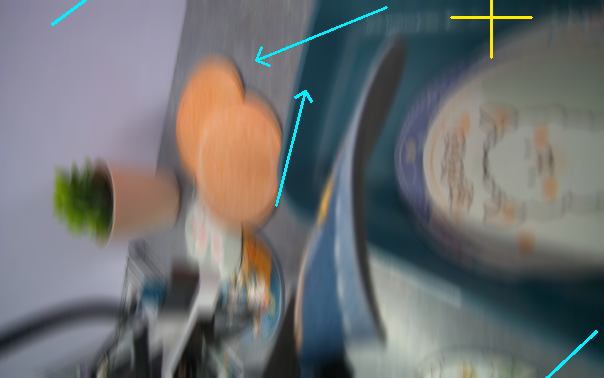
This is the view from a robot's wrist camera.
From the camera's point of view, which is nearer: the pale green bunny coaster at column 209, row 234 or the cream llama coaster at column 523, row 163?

the cream llama coaster

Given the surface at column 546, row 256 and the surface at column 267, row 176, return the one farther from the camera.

the surface at column 267, row 176

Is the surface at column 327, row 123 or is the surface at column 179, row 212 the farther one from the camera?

the surface at column 179, row 212

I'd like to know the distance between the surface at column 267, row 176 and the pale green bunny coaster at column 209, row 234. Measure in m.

0.18 m

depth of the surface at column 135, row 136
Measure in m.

0.50 m

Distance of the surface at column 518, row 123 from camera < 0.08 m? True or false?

false

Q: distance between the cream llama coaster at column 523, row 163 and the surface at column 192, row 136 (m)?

0.49 m

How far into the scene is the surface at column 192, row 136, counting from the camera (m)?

0.43 m

